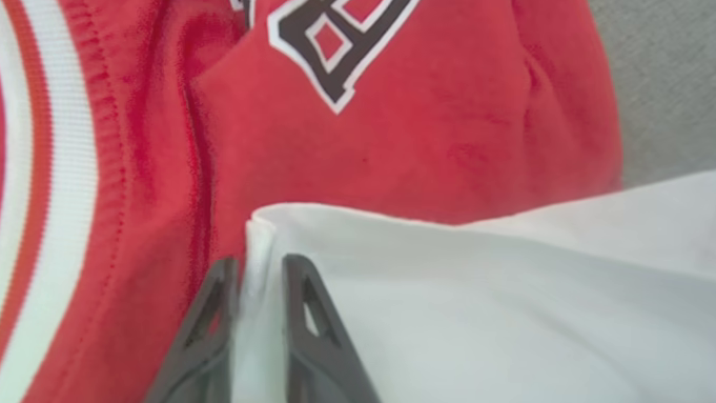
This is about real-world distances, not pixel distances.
Prompt: How much distance lies between the spot at pixel [260, 169] and the spot at pixel [489, 402], point to point? Tell me briefly.
Response: Around 71 millimetres.

Prompt: Distance of the spot at pixel [598, 391] from the lens? Tell me briefly.
Response: I'd estimate 121 millimetres.

Prompt: Depth reading at the spot at pixel [310, 95]? Tell me briefly.
Response: It's 114 millimetres away.

Prompt: The spot at pixel [310, 95] to the spot at pixel [364, 128], how far? Tell me briefly.
Response: Best guess: 15 millimetres.

